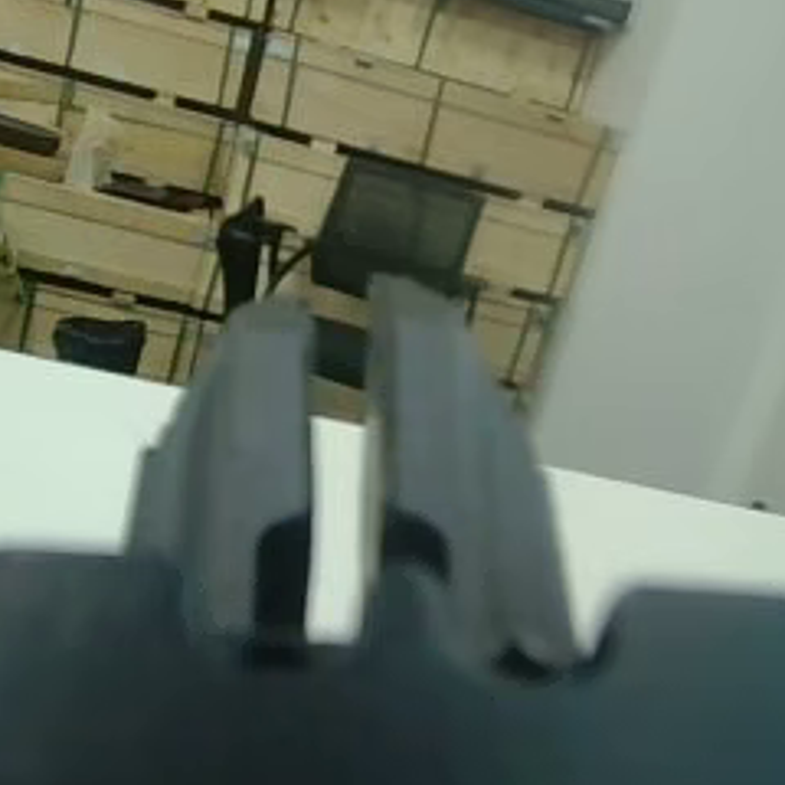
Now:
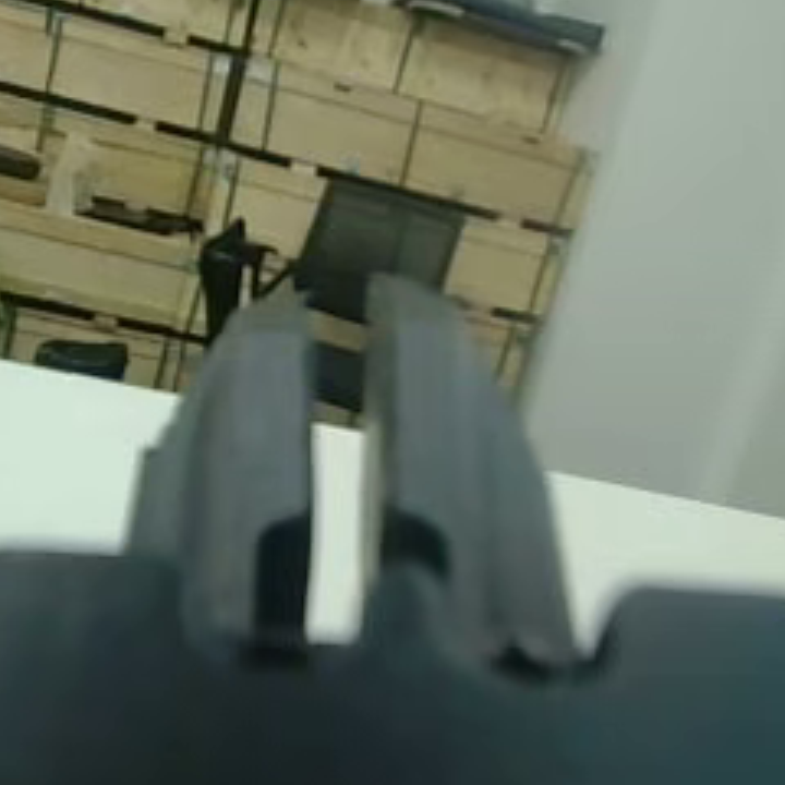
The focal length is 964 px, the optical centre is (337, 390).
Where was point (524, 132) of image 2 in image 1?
[548, 110]
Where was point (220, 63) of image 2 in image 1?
[241, 38]
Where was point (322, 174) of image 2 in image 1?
[341, 152]
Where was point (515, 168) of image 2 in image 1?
[538, 147]
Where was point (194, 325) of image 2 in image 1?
[211, 303]
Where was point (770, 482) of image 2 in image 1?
out of view
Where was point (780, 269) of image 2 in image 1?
out of view
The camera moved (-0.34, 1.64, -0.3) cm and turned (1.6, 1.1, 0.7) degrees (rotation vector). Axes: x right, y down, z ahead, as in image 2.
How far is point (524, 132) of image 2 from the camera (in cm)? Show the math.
Match in image 1: (548, 110)
Lens distortion: small
With the camera's turn undone = (548, 110) rotated by (-1.6, -1.1, -0.7) degrees = (524, 138)
Parallax in y = 138 - 132 = 6 px, too small to triangulate
Estimated depth ≈ 309.4 cm
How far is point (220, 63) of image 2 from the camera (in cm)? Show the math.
Match in image 1: (241, 38)
Lens distortion: small
With the camera's turn undone = (241, 38) rotated by (-1.6, -1.1, -0.7) degrees = (219, 69)
Parallax in y = 69 - 63 = 6 px, too small to triangulate
Estimated depth ≈ 298.9 cm
